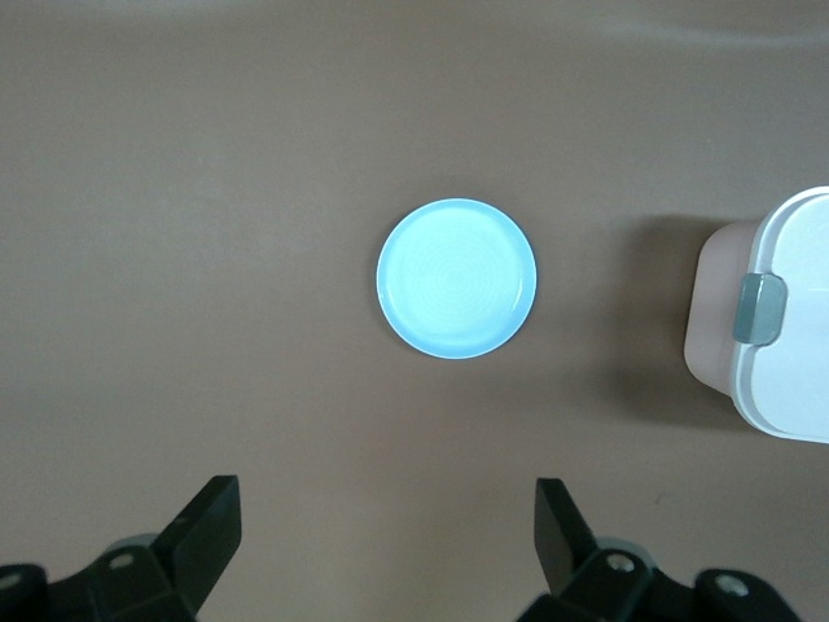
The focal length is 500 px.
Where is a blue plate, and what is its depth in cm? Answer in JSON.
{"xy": [456, 277], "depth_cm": 59.5}
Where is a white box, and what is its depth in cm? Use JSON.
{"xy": [777, 324], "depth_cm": 45.7}
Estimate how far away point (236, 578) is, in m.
0.633
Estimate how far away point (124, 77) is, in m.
0.568
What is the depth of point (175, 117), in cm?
57.4
